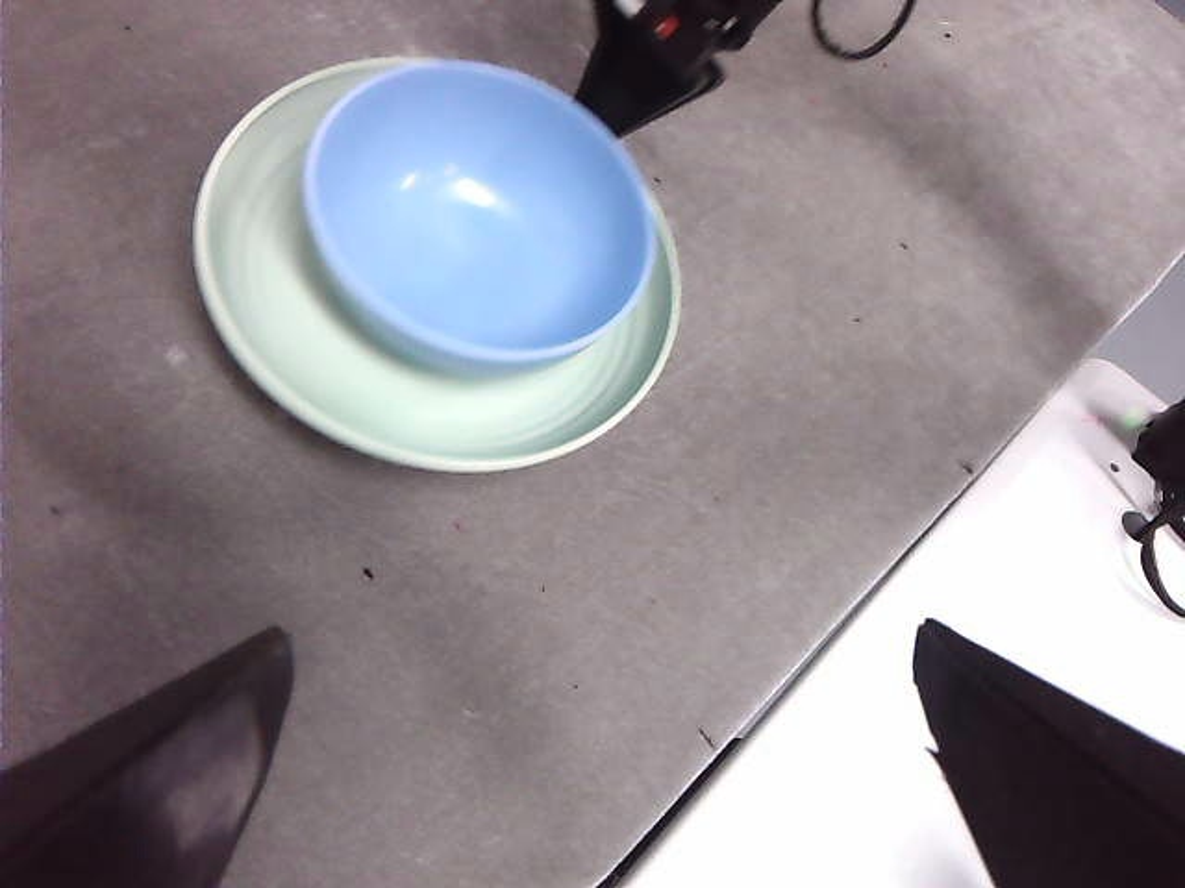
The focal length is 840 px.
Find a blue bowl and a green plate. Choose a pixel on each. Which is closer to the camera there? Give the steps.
Blue bowl: pixel (478, 211), depth ≈ 41.8 cm
Green plate: pixel (397, 411), depth ≈ 37.3 cm
Compare the depths: 37.3 < 41.8
Answer: green plate
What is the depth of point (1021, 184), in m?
0.609
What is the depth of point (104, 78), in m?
0.450
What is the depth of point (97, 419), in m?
0.358
